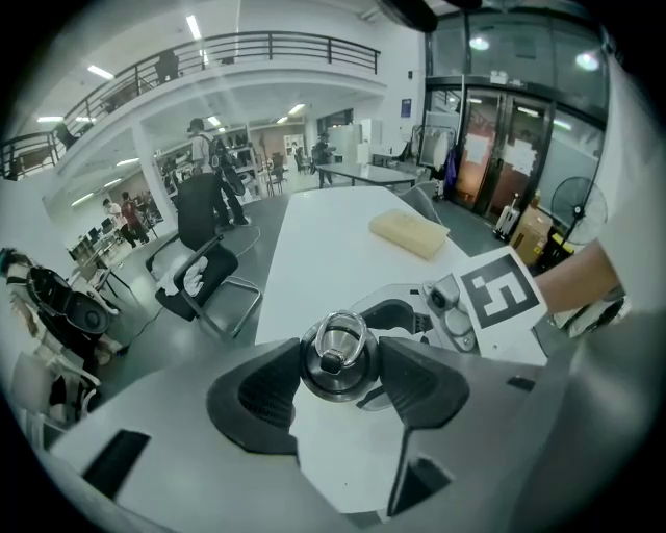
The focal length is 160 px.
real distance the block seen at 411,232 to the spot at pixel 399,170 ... 161 in
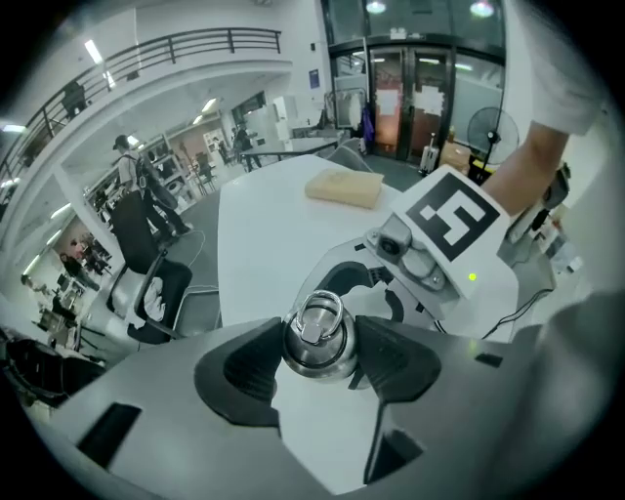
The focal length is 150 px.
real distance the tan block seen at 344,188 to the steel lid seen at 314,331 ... 20 in
